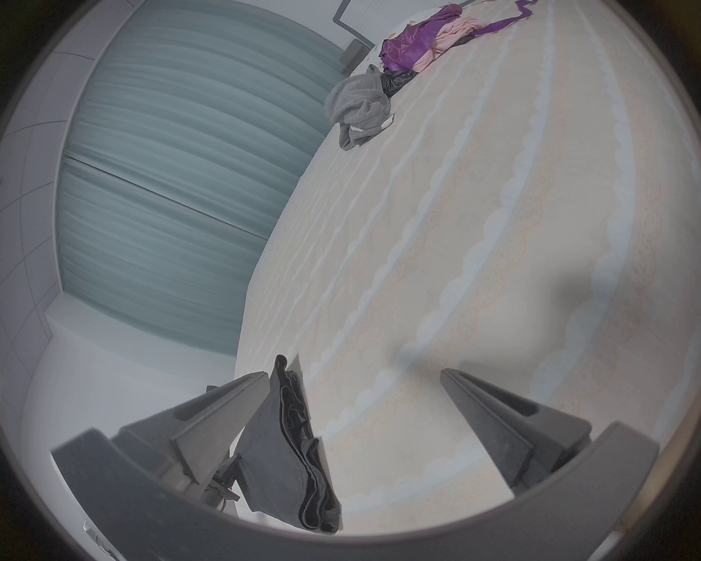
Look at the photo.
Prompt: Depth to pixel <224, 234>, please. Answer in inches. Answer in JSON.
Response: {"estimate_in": 54}

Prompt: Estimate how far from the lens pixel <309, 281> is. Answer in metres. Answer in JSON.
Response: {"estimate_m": 0.33}

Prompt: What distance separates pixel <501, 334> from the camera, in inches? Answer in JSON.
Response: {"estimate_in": 3}

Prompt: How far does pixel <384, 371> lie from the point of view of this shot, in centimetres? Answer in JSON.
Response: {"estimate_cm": 14}

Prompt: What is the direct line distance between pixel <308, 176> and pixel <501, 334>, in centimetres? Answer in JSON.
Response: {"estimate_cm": 94}

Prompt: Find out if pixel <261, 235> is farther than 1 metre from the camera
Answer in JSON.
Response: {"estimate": true}

